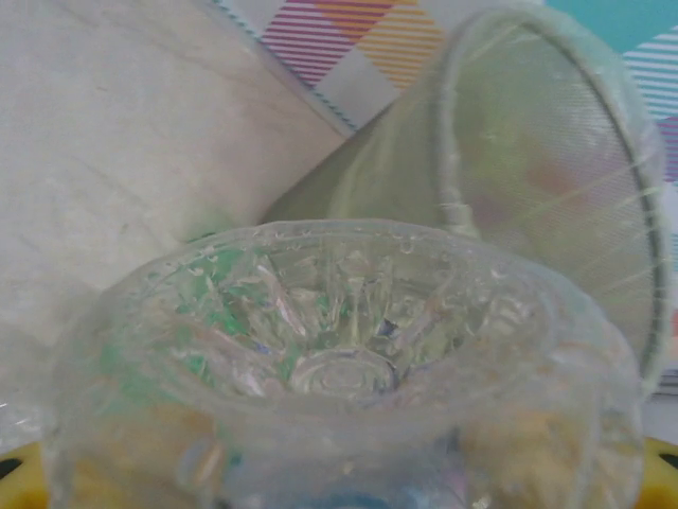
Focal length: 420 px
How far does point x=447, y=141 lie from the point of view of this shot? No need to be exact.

0.20 m

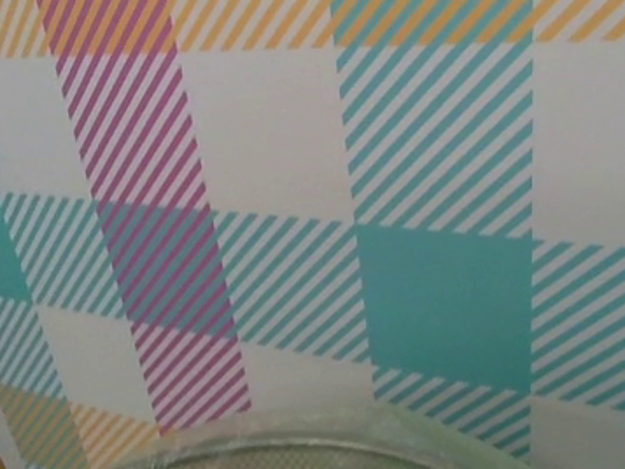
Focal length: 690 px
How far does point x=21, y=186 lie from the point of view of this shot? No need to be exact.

0.45 m

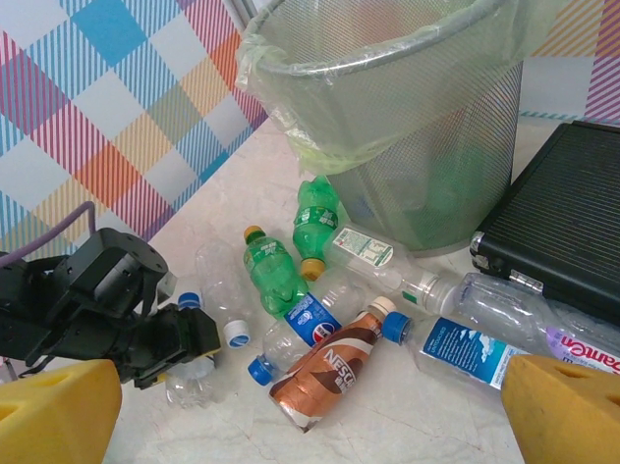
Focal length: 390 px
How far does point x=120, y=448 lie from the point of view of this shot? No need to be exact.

0.48 m

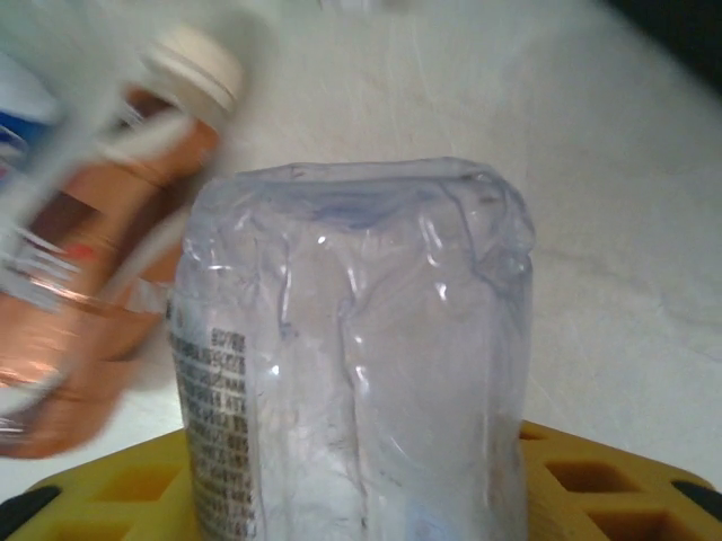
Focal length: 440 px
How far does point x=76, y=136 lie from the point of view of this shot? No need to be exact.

0.20 m

